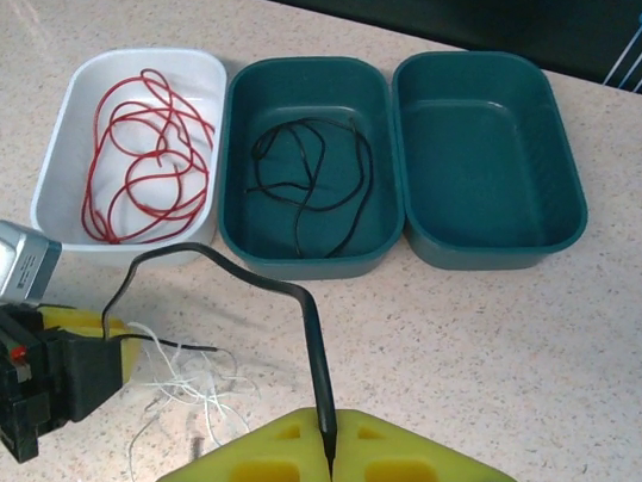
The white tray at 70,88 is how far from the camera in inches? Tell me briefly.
Looks like 19.0 inches.

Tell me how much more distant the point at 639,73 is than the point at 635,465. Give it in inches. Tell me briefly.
Around 7.4 inches, I think.

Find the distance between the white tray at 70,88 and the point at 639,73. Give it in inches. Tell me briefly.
That's roughly 25.3 inches.

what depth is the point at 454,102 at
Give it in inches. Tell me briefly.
I'd estimate 21.7 inches.

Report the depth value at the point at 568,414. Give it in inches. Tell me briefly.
Its depth is about 15.4 inches.

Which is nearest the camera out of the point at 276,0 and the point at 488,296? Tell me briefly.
It's the point at 488,296.

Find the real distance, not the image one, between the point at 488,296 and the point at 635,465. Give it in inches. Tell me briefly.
roughly 7.1 inches

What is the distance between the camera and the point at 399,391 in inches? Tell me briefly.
Estimated at 15.8 inches.

